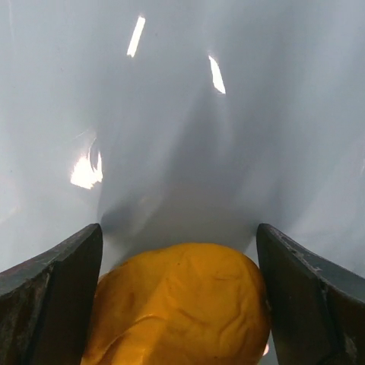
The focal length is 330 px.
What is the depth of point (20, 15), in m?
0.113
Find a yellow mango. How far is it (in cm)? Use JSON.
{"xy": [181, 305], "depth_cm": 10.3}
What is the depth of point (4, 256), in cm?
15.8
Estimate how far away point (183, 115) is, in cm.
12.8
